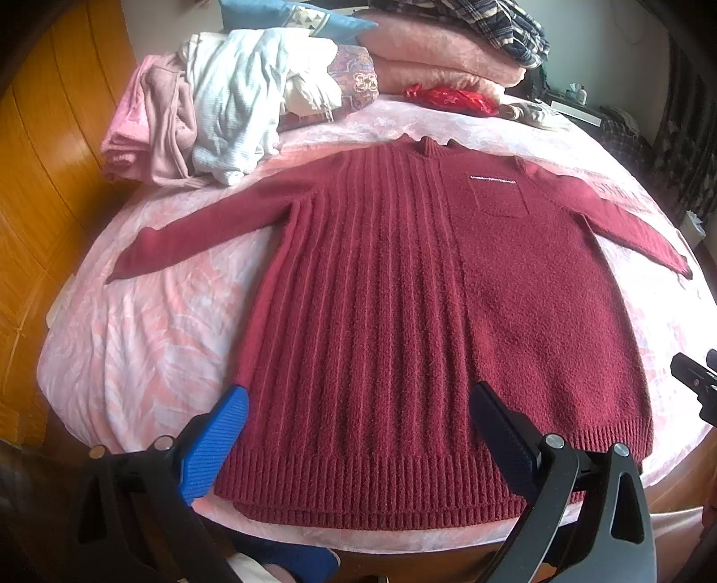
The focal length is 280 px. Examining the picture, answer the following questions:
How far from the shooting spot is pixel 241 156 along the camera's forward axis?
0.463m

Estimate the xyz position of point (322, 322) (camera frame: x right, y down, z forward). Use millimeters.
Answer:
(-35, 18, 282)

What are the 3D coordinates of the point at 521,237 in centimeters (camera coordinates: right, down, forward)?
(22.5, -9.3, 32.4)

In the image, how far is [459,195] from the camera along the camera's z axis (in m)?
0.381

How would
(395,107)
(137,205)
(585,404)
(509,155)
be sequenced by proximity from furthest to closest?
(395,107), (137,205), (509,155), (585,404)

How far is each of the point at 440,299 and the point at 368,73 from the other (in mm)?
606

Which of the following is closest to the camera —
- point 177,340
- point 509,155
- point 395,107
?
point 177,340

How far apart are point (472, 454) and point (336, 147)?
22.88 inches

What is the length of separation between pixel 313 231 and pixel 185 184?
401 millimetres

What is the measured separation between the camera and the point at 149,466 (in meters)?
0.053

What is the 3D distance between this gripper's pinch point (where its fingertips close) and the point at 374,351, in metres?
0.129

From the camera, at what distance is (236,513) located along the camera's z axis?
0.184 meters

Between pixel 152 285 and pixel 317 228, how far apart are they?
286 mm

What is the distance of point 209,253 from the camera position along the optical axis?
375 millimetres

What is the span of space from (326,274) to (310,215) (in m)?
0.113

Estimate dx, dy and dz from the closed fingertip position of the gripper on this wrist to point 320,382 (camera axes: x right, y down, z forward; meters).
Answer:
(-0.034, 0.037, 0.115)

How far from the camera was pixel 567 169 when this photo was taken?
442 mm

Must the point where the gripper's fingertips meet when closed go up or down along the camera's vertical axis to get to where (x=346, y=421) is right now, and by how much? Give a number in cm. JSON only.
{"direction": "down", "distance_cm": 6.5}

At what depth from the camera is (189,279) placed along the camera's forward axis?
0.349m

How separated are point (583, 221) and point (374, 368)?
40.3cm

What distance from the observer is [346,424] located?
0.720ft

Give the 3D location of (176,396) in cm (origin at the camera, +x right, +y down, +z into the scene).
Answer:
(-20.6, 10.4, 25.3)

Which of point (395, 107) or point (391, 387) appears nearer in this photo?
point (391, 387)

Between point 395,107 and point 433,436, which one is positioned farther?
point 395,107

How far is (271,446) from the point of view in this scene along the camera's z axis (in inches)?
8.22

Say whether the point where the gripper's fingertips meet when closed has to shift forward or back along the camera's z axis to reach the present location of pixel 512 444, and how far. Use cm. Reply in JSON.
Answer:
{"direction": "back", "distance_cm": 5.9}

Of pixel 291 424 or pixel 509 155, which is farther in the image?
pixel 509 155
